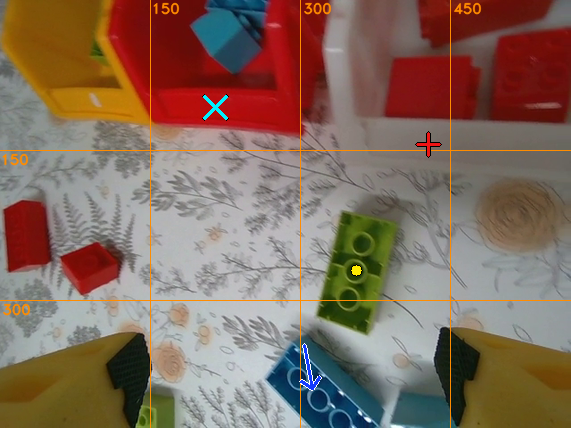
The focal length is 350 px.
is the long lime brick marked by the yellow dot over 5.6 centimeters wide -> No.
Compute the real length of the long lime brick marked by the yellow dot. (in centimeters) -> 6.3
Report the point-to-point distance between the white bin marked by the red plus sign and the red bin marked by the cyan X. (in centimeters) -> 13.1
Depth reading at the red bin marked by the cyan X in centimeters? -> 22.2
